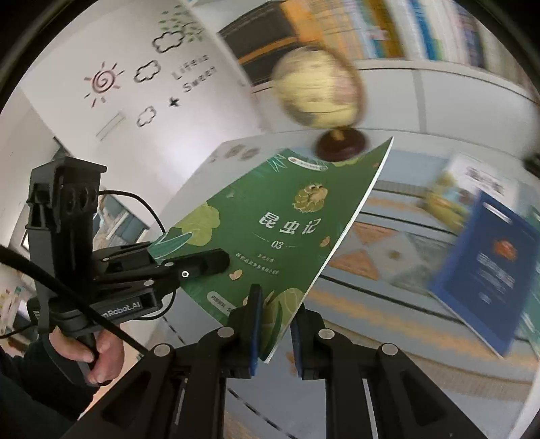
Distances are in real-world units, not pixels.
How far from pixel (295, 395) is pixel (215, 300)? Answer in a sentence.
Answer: That's roughly 19.4cm.
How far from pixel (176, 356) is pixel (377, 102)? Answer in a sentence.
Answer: That's roughly 56.9cm.
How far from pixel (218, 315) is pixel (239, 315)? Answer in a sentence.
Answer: That's roughly 4.3cm.
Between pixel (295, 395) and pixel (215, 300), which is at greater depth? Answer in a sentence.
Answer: It would be pixel (295, 395).
